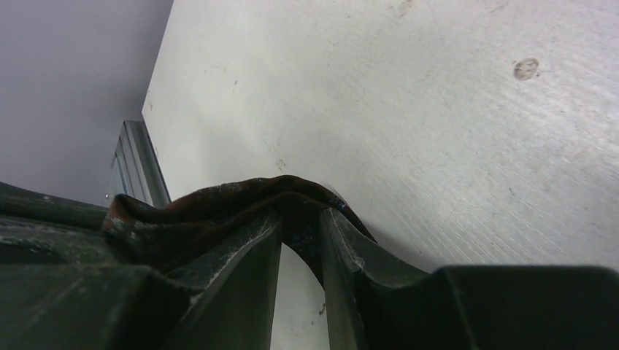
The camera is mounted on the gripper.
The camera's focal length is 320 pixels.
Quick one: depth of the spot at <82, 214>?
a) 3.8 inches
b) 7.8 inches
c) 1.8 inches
a) 3.8 inches
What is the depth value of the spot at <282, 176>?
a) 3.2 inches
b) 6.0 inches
b) 6.0 inches
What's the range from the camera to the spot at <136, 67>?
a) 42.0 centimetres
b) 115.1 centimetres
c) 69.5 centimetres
a) 42.0 centimetres
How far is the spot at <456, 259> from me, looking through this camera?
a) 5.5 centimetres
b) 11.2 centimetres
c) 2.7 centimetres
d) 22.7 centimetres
b) 11.2 centimetres
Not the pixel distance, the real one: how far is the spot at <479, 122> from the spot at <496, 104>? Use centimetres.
0.8 centimetres
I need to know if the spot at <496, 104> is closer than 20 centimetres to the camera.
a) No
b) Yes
b) Yes
